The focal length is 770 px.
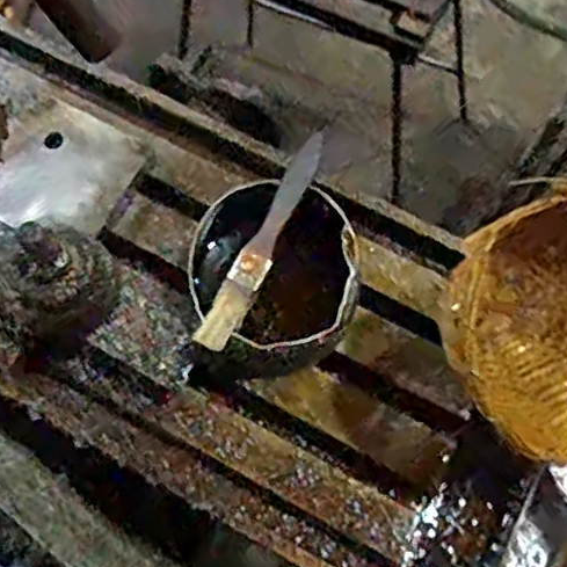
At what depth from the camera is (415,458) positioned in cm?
47.4

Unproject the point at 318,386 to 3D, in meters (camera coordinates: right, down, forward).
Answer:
(0.022, 0.065, 0.485)

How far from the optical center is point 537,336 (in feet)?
1.47

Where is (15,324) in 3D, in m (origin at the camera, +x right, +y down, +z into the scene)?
(-0.169, 0.026, 0.482)

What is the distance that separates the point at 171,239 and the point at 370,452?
0.630 ft

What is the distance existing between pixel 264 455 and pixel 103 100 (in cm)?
28.7

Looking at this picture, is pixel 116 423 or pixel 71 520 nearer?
pixel 71 520

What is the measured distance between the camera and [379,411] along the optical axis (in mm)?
483

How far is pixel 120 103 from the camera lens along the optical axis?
575 mm

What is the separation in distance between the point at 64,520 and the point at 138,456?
0.198 feet

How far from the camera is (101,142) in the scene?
20.66 inches

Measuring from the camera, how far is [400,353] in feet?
1.62

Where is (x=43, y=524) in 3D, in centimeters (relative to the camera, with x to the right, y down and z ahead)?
(-13.6, 13.7, 43.0)

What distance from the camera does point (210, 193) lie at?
21.19 inches

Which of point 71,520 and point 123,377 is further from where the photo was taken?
point 123,377

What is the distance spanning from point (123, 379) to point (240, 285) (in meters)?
0.10

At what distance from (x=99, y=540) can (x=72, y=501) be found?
2.9cm

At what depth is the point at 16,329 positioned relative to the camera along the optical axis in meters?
0.48

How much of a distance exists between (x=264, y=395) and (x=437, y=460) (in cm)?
11.3

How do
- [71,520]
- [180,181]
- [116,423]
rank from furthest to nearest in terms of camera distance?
[180,181] → [116,423] → [71,520]

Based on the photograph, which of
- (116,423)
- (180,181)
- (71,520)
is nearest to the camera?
(71,520)

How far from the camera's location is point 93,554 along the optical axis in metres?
0.43

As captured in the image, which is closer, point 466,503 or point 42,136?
point 466,503
